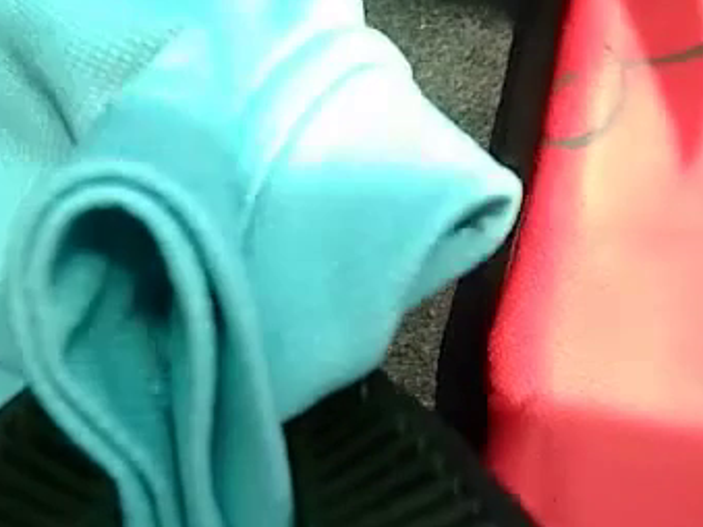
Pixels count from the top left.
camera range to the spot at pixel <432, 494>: 100 millimeters
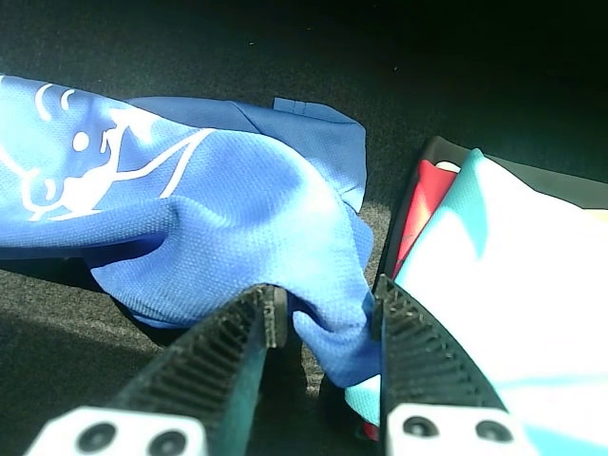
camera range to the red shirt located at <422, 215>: 224 millimeters
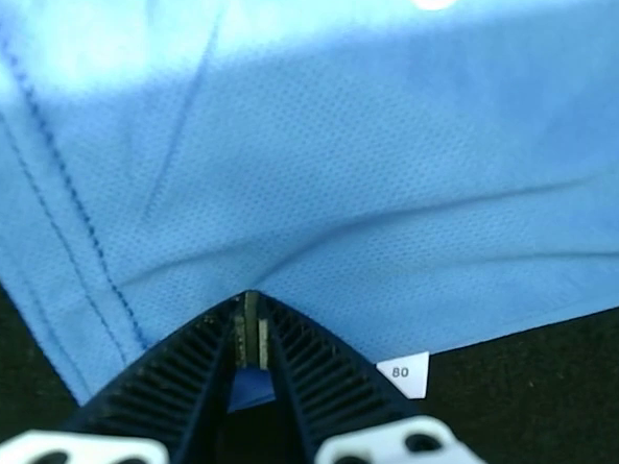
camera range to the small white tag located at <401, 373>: 138 millimeters
